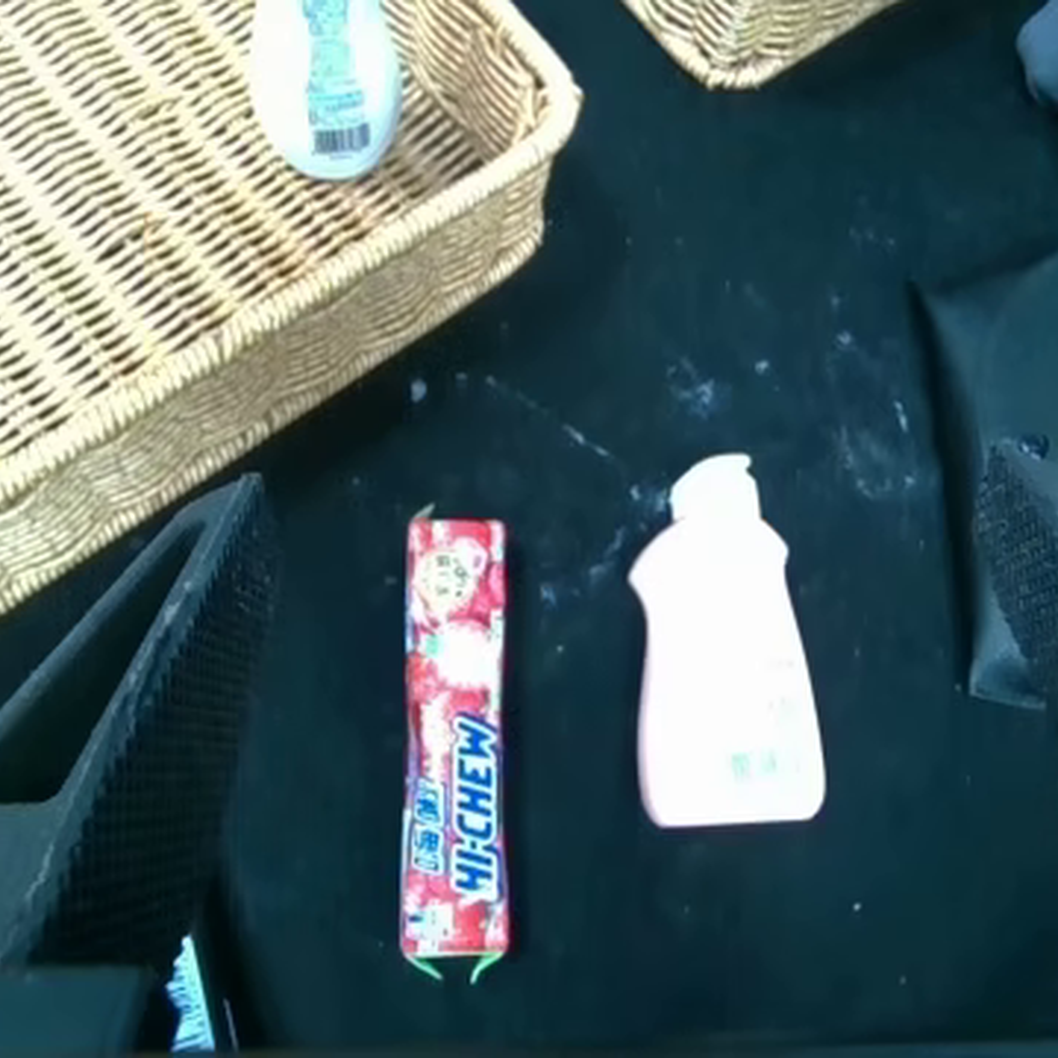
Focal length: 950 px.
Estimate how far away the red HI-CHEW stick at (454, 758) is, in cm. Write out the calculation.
Physical size ≈ 12.5 cm
Edges: (454, 521), (454, 956)
Size in the image = 956 - 521 = 435 px
Distance = focal length × physical size / size in the image = 950 × 12.5 / 435 = 27.3 cm
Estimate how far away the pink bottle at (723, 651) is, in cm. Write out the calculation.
Physical size ≈ 11.3 cm
Edges: (710, 460), (736, 820)
Size in the image = √((736 - 710)² + (820 - 460)²) = 361 px
Distance = focal length × physical size / size in the image = 950 × 11.3 / 361 = 29.7 cm
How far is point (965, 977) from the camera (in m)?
0.291
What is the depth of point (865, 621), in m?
0.324
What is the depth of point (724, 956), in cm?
28.4
